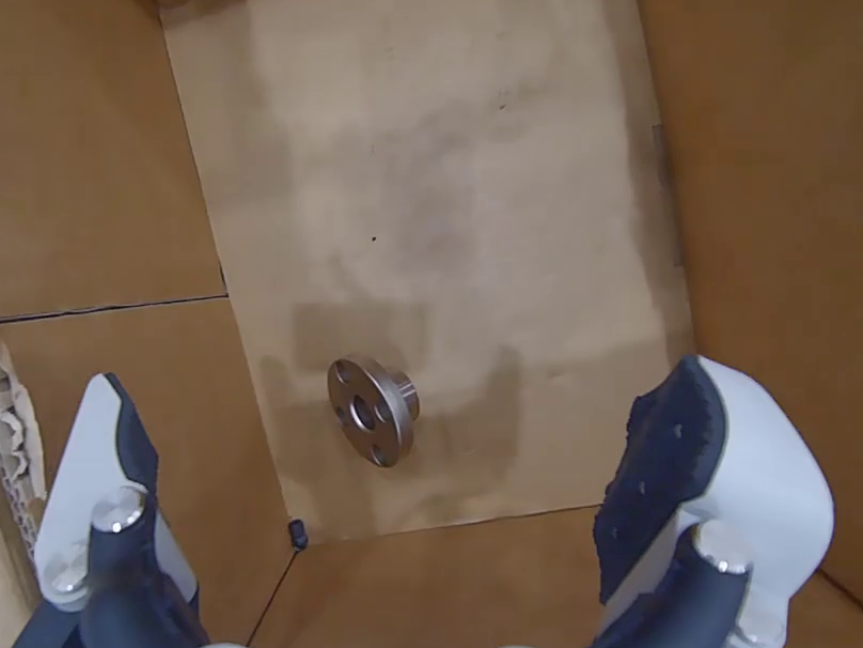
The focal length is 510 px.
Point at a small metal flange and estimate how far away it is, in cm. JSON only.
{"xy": [371, 409], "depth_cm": 23.4}
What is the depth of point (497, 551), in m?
0.242
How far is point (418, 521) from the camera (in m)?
0.273
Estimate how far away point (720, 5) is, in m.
0.161
